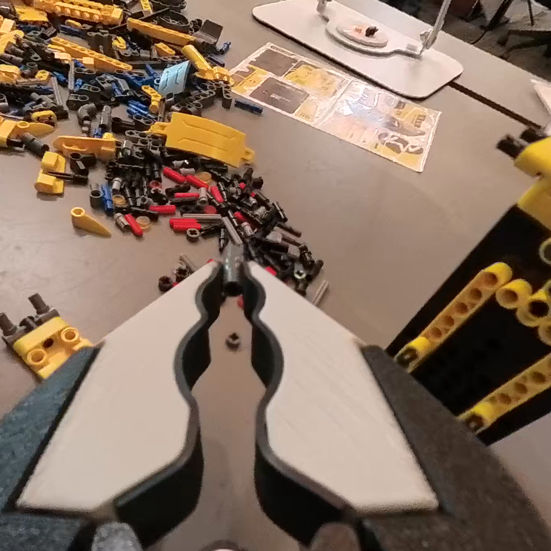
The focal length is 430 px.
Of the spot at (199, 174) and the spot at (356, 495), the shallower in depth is the spot at (356, 495).
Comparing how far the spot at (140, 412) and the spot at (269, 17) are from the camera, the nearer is the spot at (140, 412).
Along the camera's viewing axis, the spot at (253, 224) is 26.2 cm out.
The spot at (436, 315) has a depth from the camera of 17.9 cm.
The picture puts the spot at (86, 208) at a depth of 23.9 cm.
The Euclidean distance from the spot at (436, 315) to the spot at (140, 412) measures 13.7 cm.
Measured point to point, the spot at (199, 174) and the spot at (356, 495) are 25.0 cm apart.
